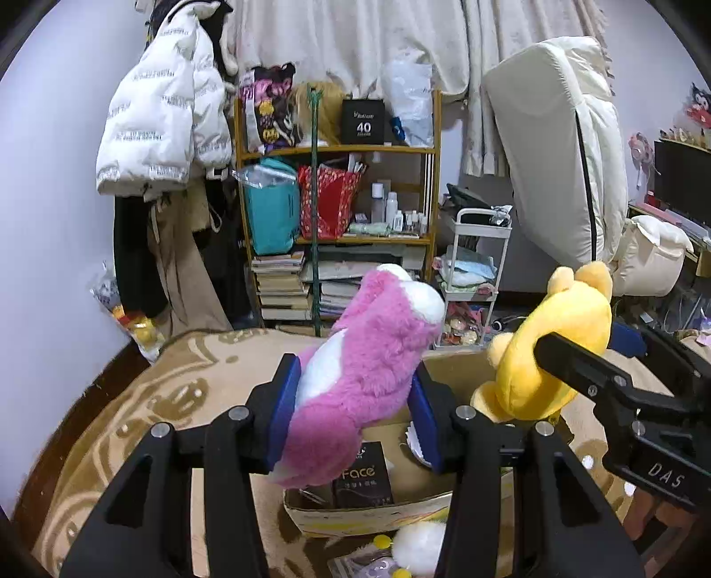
Q1. What's the camera depth reading for the pink plush toy at (369, 360)?
A. 6 centimetres B. 3 centimetres C. 4 centimetres D. 9 centimetres
A1. D.

Q2. What's the z-distance of the spot at pixel (445, 286) from the camera?
A. 88 centimetres B. 186 centimetres
A2. A.

Q3. Find the distance between the spot at pixel (417, 368) and the camera.
A. 10 centimetres B. 15 centimetres
A3. A.

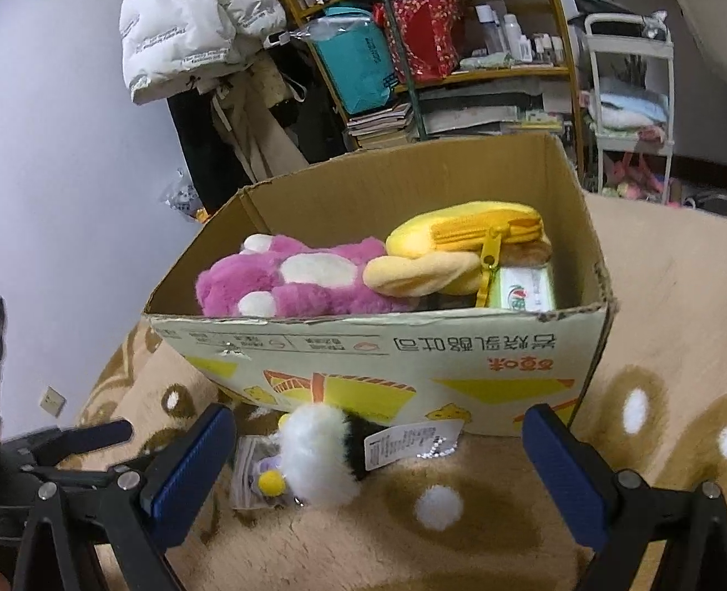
Q4. What's the camera depth reading for the cluttered shelf at (437, 51)?
A. 130 centimetres B. 70 centimetres C. 240 centimetres
A4. B.

Q5. What's the z-distance of the white cart at (631, 101) from the camera?
A. 49 centimetres B. 151 centimetres C. 28 centimetres D. 86 centimetres
A5. A.

Q6. Find the distance between the yellow zip pouch at (464, 240) and the camera.
A. 21 centimetres B. 14 centimetres
A6. B.

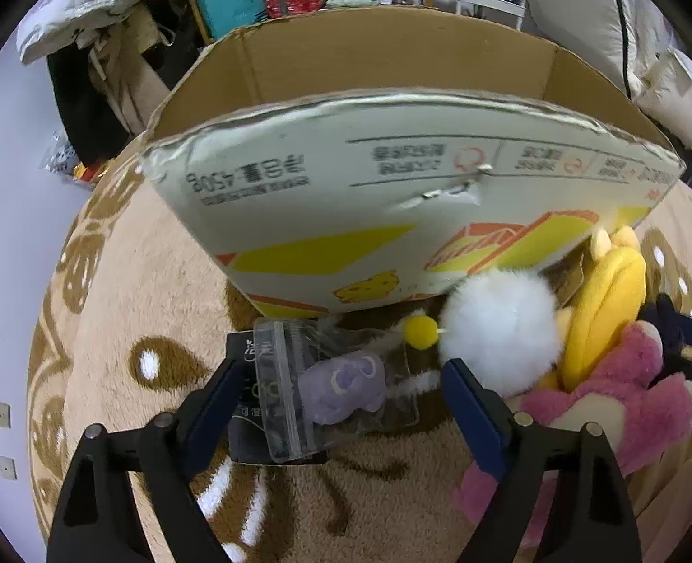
Q7. What's the camera depth reading for the bagged purple plush at (343, 387)?
A. 2 centimetres B. 6 centimetres C. 11 centimetres D. 4 centimetres
A7. C.

Q8. What's the z-distance of the rug at (135, 299) from the camera?
A. 16 centimetres B. 10 centimetres
A8. A.

Q9. Find the distance between the cardboard box at (392, 208) and the camera.
A. 1 centimetre B. 2 centimetres C. 4 centimetres D. 7 centimetres
A9. D.

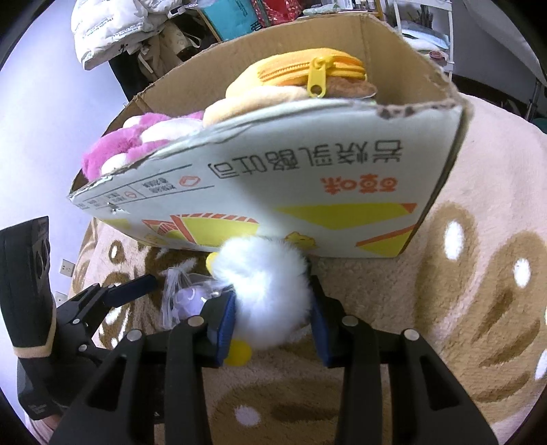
Q10. What's the camera depth reading for the pink plush at (116, 151)?
A. 4 centimetres B. 9 centimetres C. 18 centimetres
A10. B.

Q11. What's the z-distance of the spot at pixel (408, 193) from the camera?
A. 6 centimetres B. 3 centimetres C. 9 centimetres D. 4 centimetres
A11. A.

Q12. Find the distance between the yellow zippered plush pouch at (308, 78) and the camera.
A. 5 centimetres B. 7 centimetres
A12. B.

